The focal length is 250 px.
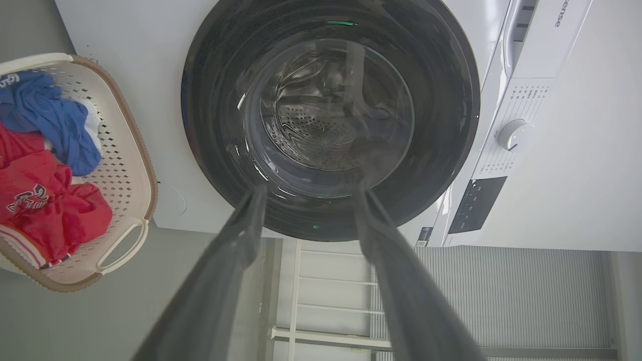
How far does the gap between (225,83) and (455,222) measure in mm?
555

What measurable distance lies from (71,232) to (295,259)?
1883mm

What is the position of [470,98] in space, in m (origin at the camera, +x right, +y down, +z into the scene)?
(0.233, -0.116, 0.372)

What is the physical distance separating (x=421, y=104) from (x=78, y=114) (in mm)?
535

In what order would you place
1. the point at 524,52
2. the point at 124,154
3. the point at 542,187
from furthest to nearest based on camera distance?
the point at 542,187
the point at 124,154
the point at 524,52

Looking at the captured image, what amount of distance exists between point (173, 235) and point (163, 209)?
0.190 metres

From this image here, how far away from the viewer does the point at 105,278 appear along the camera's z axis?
0.529 meters

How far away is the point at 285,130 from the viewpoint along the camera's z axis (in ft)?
1.683

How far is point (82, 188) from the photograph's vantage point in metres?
0.437

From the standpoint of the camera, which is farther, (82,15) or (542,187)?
(542,187)

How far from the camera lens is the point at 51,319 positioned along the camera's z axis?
1.363 ft

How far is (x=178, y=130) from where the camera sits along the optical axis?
1.577 ft

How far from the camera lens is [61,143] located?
358 millimetres

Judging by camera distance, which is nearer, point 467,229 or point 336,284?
point 467,229

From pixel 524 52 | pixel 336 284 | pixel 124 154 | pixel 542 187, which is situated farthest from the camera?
pixel 336 284

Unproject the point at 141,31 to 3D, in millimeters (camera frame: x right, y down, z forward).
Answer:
(-290, -233, 388)

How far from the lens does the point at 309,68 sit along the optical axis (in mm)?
435

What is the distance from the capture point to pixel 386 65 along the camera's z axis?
0.399 m

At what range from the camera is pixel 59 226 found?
0.343m

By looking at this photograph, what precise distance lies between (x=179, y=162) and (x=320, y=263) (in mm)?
1782

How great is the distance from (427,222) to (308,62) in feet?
1.395

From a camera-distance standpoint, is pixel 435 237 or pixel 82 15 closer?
pixel 82 15

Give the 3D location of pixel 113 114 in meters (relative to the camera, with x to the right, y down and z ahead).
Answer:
(-0.347, -0.100, 0.403)
